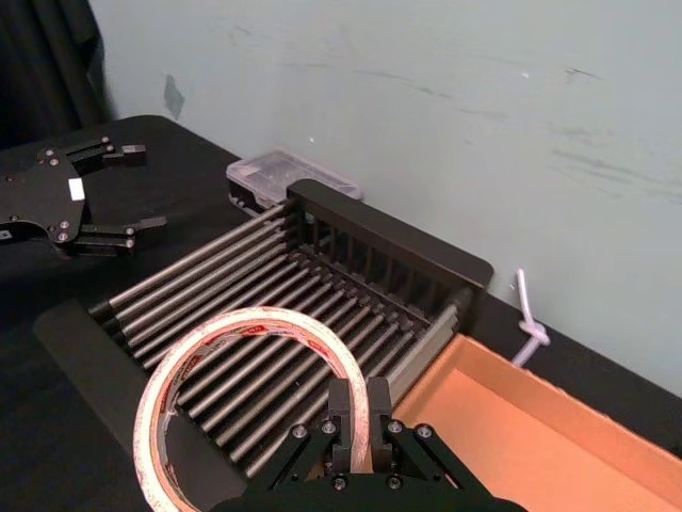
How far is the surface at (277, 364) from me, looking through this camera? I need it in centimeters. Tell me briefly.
Its depth is about 34.6 centimeters.
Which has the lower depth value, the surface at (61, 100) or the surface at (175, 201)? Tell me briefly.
That would be the surface at (175, 201).
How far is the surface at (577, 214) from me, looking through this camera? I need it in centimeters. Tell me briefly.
35.4 centimeters, roughly.
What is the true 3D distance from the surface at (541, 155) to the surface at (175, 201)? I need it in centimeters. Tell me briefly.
It's about 44.0 centimeters.
